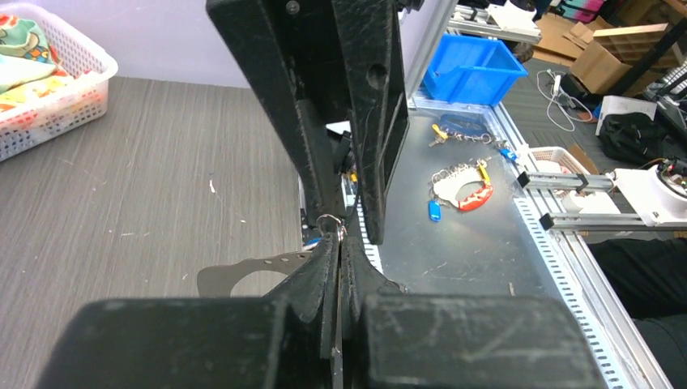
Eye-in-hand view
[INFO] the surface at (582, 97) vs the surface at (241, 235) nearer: The surface at (241, 235)
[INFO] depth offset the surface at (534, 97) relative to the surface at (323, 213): 8.6 ft
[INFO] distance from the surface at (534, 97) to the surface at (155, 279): 10.0 ft
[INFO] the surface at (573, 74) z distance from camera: 9.8 ft
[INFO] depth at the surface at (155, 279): 1.6 ft
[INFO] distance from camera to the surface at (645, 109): 8.5 ft
